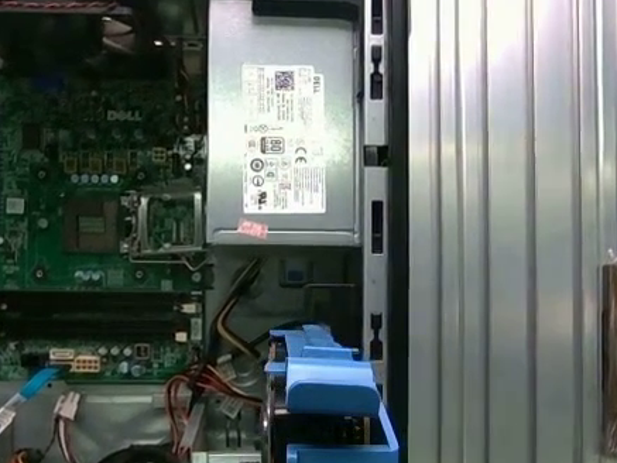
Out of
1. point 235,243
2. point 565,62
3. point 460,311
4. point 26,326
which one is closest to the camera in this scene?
point 235,243

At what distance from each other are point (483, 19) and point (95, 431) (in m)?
0.46

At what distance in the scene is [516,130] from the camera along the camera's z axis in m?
0.48

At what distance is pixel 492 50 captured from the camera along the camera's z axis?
489 millimetres

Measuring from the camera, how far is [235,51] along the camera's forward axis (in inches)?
11.67

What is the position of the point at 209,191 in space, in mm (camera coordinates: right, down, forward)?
(-51, -20, 287)

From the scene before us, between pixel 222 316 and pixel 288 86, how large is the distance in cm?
17.2

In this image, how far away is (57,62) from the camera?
0.35 meters

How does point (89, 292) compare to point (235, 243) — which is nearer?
point (235, 243)

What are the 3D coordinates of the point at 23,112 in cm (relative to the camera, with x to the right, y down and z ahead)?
(-21.8, -9.1, 41.8)

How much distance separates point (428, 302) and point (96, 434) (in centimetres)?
28.4

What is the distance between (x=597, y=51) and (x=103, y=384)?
1.614ft

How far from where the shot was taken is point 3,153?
0.41m

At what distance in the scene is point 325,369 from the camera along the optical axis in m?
0.11

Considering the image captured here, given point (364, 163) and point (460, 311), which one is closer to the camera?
point (364, 163)

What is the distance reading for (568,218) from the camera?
0.48 metres

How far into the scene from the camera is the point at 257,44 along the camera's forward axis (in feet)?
0.98

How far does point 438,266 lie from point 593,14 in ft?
0.84

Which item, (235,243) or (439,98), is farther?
(439,98)

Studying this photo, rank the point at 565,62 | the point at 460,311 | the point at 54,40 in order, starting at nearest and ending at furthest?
the point at 54,40
the point at 460,311
the point at 565,62

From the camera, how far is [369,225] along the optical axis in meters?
0.29

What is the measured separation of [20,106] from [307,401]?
0.40m

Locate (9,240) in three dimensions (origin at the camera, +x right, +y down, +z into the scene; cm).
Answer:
(-22.6, 0.7, 40.6)
